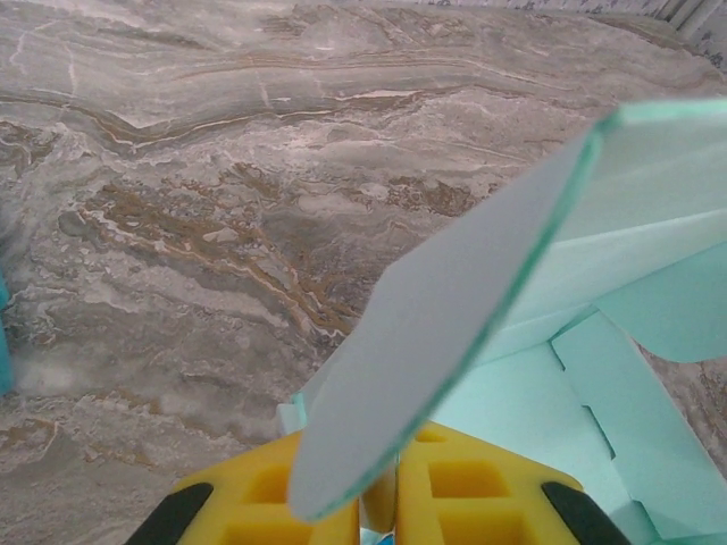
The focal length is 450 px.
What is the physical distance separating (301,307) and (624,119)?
18.3cm

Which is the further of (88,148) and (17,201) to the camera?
(88,148)

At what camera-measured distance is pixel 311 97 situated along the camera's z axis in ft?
0.969

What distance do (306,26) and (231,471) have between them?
1.137 feet

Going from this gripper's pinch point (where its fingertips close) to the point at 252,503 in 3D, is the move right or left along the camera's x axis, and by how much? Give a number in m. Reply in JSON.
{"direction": "left", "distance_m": 0.017}

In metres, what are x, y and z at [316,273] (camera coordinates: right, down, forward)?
(-0.027, 0.000, 0.227)

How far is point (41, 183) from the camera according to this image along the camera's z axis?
212 mm

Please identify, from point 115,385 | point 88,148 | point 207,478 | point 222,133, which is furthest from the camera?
point 222,133

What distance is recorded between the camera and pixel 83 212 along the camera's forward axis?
210mm

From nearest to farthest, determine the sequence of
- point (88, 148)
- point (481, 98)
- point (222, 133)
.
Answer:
1. point (88, 148)
2. point (222, 133)
3. point (481, 98)

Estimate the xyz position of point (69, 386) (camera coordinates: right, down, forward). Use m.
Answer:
(-0.116, 0.044, 0.171)

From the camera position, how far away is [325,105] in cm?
29.5

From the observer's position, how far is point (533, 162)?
0.322 metres

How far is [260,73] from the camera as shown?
0.294 m

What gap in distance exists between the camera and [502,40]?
40.6 centimetres

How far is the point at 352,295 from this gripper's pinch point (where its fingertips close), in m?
0.136

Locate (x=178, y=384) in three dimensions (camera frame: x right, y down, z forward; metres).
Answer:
(-0.078, 0.046, 0.183)

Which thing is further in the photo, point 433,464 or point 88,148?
point 88,148

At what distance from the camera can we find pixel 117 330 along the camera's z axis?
0.187 metres

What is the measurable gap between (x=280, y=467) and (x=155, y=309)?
150 mm

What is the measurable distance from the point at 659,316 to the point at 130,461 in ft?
0.633

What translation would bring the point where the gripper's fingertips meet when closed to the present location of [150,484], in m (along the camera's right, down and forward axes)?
(-0.082, 0.043, 0.069)

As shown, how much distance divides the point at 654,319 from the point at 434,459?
0.374ft

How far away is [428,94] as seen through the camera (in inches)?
13.05

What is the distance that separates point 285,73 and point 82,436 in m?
0.245

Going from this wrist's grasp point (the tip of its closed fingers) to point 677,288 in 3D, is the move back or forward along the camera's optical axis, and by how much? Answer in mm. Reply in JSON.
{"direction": "forward", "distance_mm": 44}

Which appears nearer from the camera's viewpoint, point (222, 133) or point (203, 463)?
point (203, 463)
